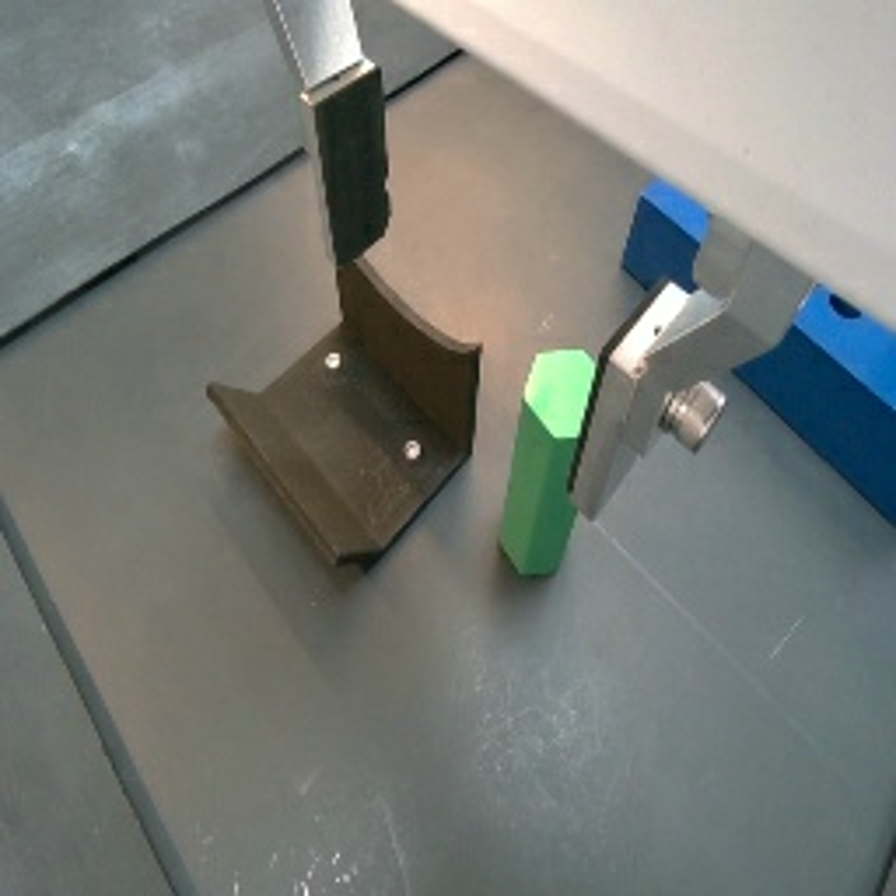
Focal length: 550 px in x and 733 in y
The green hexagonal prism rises 101mm from the table.
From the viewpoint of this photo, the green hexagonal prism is 264mm away.
